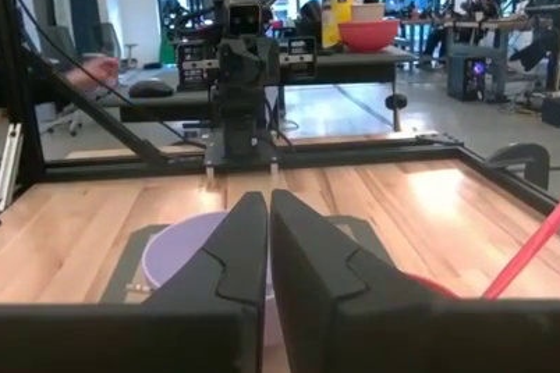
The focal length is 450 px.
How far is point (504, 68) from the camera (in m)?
4.529
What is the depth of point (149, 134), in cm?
109.7
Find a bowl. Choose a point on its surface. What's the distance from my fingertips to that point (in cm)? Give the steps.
Where the fingertips would meet: pixel (270, 210), depth ~ 10.9 cm
Bowl: pixel (367, 36), depth ~ 108.3 cm
Forward = object depth - fingertip depth = 108.3 - 10.9 = 97.4 cm
Right of the fingertips ~ 32.6 cm
Down from the fingertips ~ -24.9 cm
Total distance = sqrt(forward**2 + right**2 + down**2) = sqrt(97.4**2 + 32.6**2 + (-24.9)**2) = 105.7 cm
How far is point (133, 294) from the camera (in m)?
0.444
